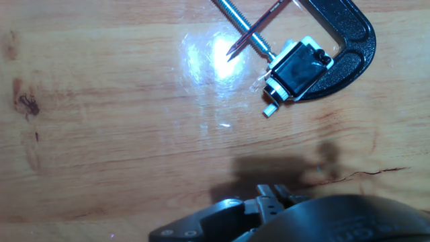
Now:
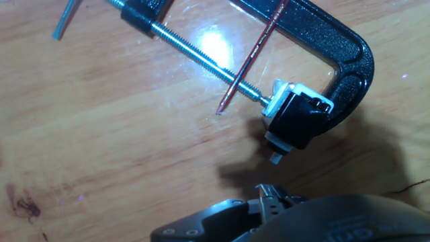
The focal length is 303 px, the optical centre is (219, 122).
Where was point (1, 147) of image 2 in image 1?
[19, 42]
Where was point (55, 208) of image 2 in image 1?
[53, 111]
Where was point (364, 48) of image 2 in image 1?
[370, 32]
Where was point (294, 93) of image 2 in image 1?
[302, 43]
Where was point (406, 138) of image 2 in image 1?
[389, 125]
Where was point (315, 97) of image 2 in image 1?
[319, 49]
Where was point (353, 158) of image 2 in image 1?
[337, 132]
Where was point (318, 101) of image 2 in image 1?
[321, 52]
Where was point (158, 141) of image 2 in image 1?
[166, 72]
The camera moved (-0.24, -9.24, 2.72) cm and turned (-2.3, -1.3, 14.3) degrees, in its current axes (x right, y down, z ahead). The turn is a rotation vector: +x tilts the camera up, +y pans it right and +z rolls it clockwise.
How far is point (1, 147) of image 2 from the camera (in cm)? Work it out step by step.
Match in image 1: (19, 42)
Lens distortion: small
Corrected for the turn = (19, 42) rotated by (2.3, 1.3, -14.3) degrees = (12, 81)
Disparity in y = 81 - 147 = -66 px
Pixels from centre = 81 - 122 = -41 px
Depth = (focal length * move down - pixels from centre * move ahead) / disparity = (303 * (-9.24) - (-41) * 2.72) / (-66) = (-2799.72 - (-111.52)) / (-66) = -2688.2 / (-66) = 40.7 cm
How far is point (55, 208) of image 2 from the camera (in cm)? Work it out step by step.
Match in image 1: (53, 111)
Lens distortion: small
Corrected for the turn = (53, 111) rotated by (2.3, 1.3, -14.3) degrees = (63, 139)
Disparity in y = 139 - 208 = -69 px
Pixels from centre = 139 - 122 = 17 px
Depth = (focal length * move down - pixels from centre * move ahead) / disparity = (303 * (-9.24) - 17 * 2.72) / (-69) = (-2799.72 - 46.24) / (-69) = -2845.96 / (-69) = 41.2 cm
